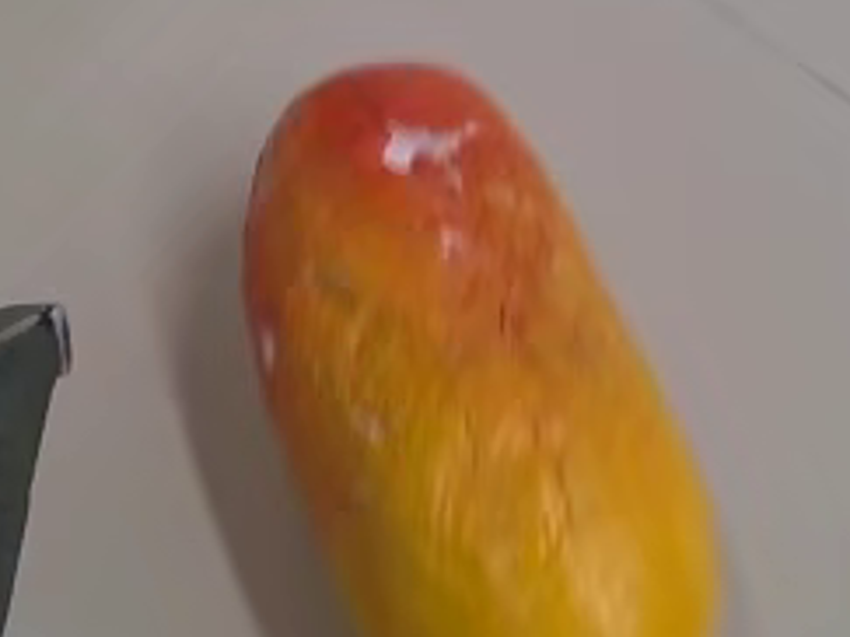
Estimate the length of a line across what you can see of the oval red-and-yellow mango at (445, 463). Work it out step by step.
Physical size ~ 5.4 cm
Opposite edges: (314, 529), (648, 362)
Size in the image = sqrt((648 - 314)**2 + (529 - 362)**2) = 373 px
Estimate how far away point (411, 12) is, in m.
0.288
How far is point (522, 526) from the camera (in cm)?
17.7
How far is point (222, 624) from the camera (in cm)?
19.9
